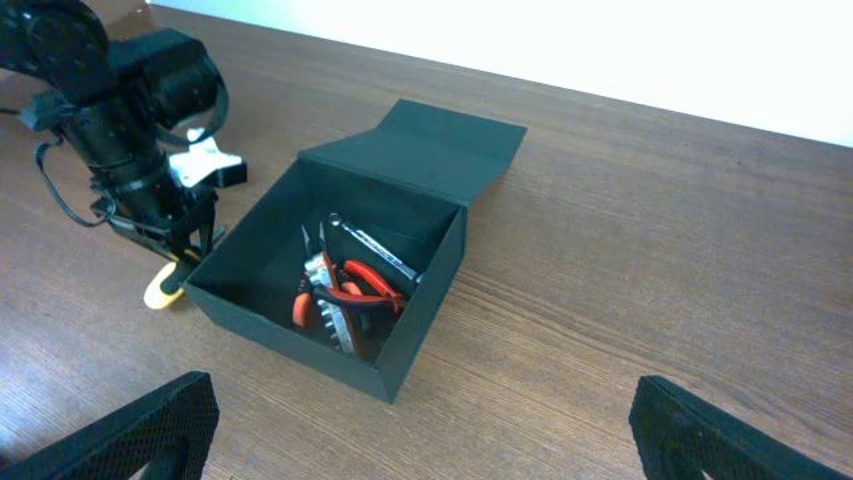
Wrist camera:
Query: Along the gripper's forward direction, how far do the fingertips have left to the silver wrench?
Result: approximately 40.6 cm
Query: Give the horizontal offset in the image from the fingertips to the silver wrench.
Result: left 10.5 cm
